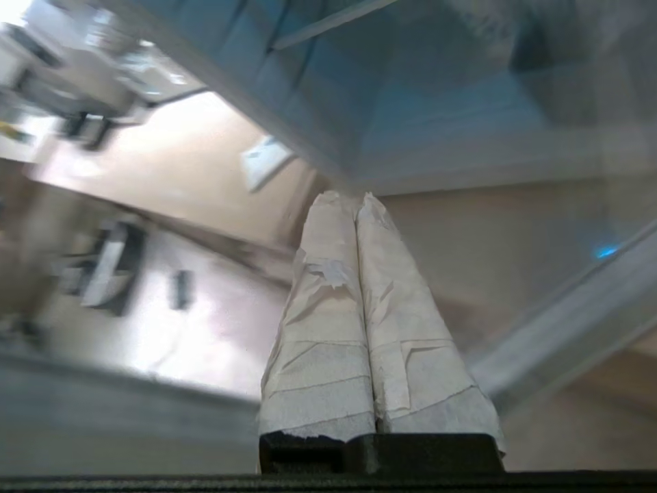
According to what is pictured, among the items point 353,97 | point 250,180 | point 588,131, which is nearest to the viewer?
point 588,131

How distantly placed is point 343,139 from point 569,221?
0.231 metres

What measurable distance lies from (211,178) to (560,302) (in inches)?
24.79

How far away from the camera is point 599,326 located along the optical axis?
0.340m

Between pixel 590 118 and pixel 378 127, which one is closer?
pixel 590 118

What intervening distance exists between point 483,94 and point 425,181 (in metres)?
0.096

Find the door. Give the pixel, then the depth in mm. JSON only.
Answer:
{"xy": [627, 287], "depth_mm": 336}

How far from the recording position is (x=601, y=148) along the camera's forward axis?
13.25 inches

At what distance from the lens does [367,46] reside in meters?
0.501

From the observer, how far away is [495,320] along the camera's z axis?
0.389m

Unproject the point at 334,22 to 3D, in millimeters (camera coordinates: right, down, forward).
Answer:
(4, -183, 366)

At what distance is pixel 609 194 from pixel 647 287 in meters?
0.079

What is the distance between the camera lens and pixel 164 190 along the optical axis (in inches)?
36.52

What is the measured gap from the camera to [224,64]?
371 millimetres

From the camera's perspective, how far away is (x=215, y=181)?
2.622 feet

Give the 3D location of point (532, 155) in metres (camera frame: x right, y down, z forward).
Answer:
(0.166, -0.074, 0.369)

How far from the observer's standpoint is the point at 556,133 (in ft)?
1.188

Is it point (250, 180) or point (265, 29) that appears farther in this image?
point (250, 180)
